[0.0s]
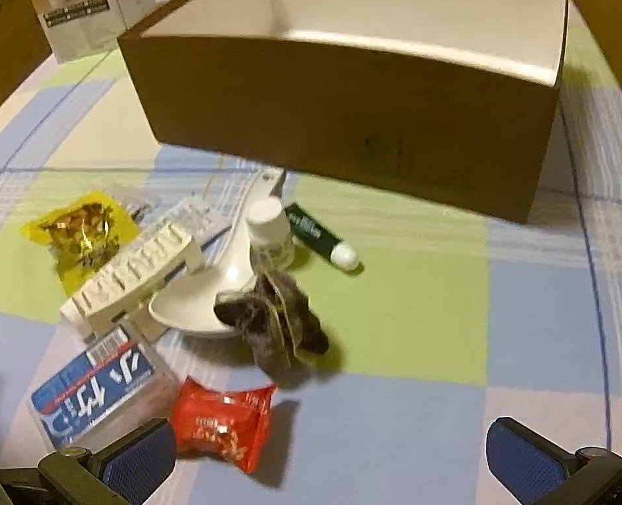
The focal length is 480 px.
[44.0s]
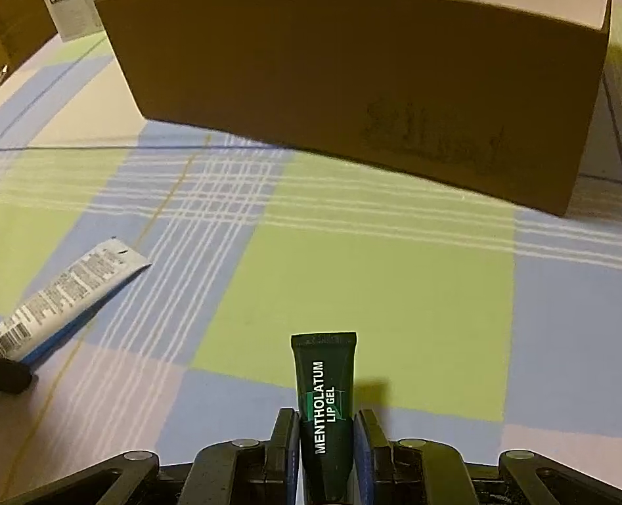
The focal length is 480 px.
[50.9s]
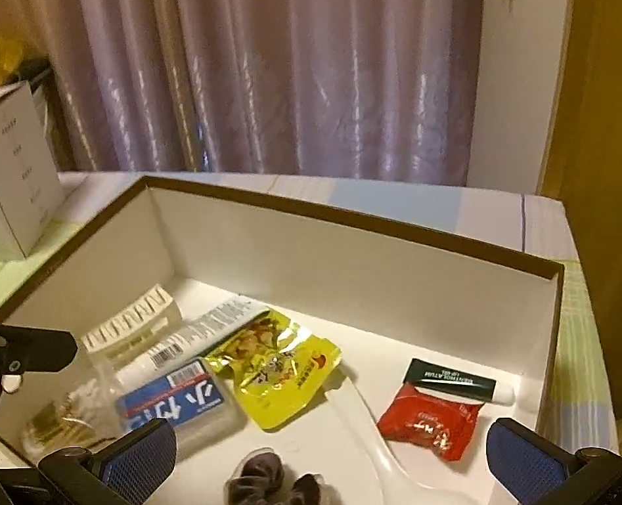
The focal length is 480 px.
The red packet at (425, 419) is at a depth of 276 millimetres.
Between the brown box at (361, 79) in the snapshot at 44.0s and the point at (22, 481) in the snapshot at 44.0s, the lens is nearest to the point at (22, 481) in the snapshot at 44.0s.
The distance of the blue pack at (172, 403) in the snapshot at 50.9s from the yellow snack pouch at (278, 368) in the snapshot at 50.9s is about 76 millimetres.
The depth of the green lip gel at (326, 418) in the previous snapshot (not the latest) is 122 millimetres.
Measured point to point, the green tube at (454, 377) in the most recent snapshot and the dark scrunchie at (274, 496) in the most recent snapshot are 135 millimetres apart.
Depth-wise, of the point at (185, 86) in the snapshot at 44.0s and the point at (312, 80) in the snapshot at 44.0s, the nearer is the point at (312, 80) in the snapshot at 44.0s.
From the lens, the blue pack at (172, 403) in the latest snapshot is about 304 millimetres away.
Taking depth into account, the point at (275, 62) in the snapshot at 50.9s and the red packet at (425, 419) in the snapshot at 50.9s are 1144 millimetres apart.
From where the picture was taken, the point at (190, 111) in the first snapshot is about 381 millimetres away.
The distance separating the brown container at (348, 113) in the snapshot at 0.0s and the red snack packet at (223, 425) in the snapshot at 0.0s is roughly 206 millimetres.
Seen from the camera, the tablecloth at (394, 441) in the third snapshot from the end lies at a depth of 233 millimetres.
